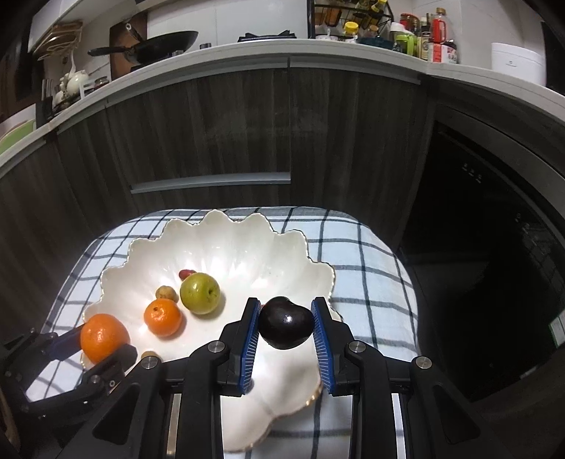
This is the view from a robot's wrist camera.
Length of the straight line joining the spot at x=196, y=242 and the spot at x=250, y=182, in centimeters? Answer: Approx. 40.3 cm
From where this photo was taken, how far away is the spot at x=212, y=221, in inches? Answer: Approx. 11.8 in
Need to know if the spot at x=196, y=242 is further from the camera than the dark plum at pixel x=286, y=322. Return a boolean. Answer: True
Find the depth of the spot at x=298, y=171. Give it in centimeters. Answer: Approx. 65.0 cm
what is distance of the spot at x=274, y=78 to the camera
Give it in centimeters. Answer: Approx. 48.1 cm
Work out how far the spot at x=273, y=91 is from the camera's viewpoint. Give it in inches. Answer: Approx. 19.8 in
